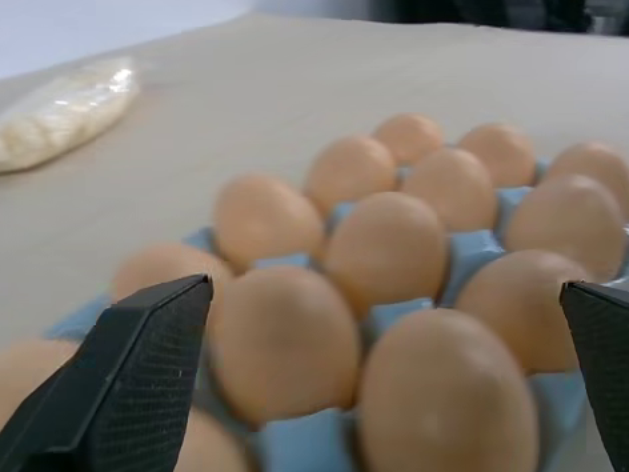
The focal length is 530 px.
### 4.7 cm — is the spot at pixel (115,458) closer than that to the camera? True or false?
False

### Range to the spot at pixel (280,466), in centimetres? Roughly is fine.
~11 cm

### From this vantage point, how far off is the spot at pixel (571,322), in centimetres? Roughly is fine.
~10 cm

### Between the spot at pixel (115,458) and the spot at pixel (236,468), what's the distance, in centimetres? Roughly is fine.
~6 cm

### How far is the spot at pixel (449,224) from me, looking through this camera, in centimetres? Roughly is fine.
~20 cm

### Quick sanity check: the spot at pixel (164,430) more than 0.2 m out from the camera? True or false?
False

